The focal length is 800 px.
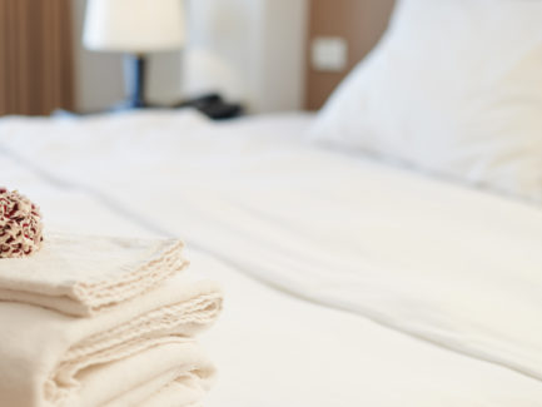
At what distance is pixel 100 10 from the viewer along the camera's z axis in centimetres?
305

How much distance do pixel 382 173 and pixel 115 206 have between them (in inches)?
26.2

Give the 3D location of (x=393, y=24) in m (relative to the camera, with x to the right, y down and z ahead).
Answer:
(0.34, -0.50, 2.27)

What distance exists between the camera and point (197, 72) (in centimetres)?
337

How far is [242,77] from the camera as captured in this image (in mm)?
3143

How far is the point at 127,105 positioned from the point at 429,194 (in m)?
1.94

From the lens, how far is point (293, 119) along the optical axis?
2.60 meters

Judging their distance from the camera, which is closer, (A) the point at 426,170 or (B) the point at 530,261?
(B) the point at 530,261

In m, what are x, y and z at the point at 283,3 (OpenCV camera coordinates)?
(0.05, -0.75, 3.01)

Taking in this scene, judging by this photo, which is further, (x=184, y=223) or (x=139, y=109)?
(x=139, y=109)

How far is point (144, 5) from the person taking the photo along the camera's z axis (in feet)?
9.98

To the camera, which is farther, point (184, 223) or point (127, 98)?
point (127, 98)

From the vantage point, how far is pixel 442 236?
1359 millimetres

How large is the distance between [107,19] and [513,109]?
5.90 feet

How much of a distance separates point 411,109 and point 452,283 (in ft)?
2.73

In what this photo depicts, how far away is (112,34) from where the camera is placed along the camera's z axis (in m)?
3.04

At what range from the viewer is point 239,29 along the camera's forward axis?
3124 millimetres

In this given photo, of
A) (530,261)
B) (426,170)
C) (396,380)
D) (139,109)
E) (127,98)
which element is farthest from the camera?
(127,98)

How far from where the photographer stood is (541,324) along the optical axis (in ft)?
3.29

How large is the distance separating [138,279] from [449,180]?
1259 millimetres

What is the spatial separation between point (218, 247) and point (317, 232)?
187 mm

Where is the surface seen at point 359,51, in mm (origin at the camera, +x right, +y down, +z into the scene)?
(307, -527, 2825)

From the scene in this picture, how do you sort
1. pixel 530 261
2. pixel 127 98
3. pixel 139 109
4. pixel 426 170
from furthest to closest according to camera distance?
pixel 127 98
pixel 139 109
pixel 426 170
pixel 530 261
